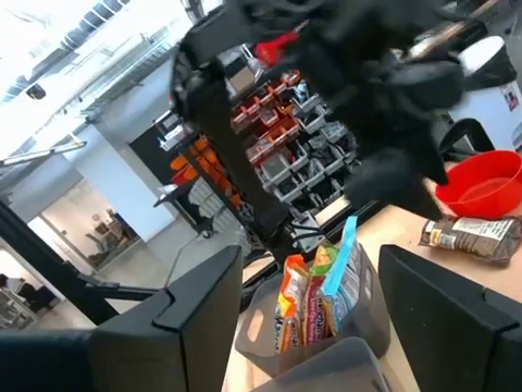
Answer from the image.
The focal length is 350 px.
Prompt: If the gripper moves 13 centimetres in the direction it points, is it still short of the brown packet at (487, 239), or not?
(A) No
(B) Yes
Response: B

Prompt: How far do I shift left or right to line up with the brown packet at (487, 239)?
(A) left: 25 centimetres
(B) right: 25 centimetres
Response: B

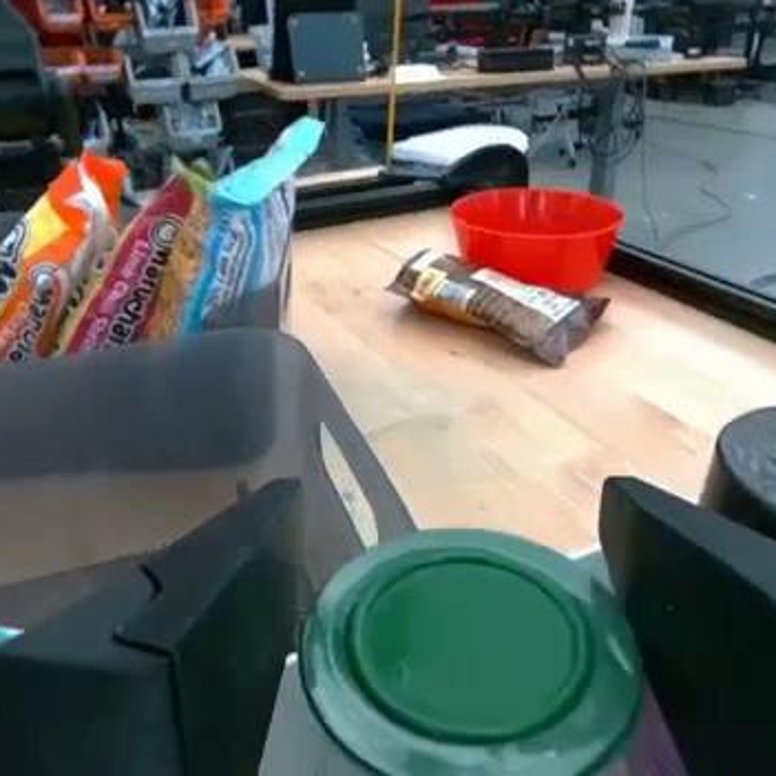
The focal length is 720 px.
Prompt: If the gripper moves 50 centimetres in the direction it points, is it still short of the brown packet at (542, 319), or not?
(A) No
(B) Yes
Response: A

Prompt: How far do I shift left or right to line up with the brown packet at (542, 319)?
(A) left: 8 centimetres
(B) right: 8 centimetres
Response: B

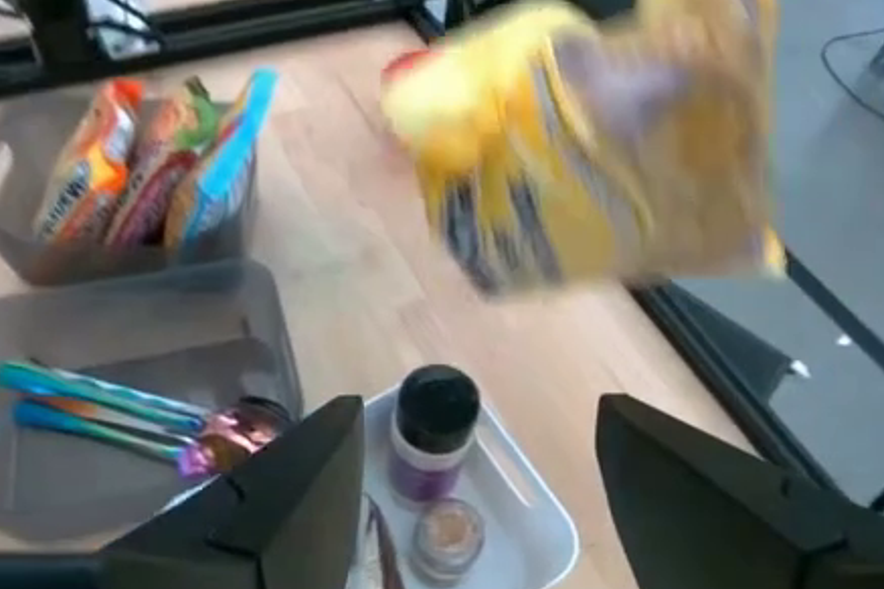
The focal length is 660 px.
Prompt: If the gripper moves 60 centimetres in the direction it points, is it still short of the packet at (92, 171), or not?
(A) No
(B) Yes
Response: A

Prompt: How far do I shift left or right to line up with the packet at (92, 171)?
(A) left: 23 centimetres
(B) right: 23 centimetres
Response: A

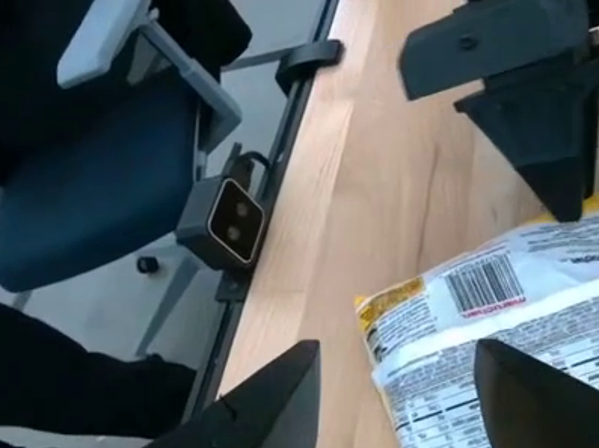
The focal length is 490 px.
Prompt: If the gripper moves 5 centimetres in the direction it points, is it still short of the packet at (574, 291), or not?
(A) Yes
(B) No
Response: A

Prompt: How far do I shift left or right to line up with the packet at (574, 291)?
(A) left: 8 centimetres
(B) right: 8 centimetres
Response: B

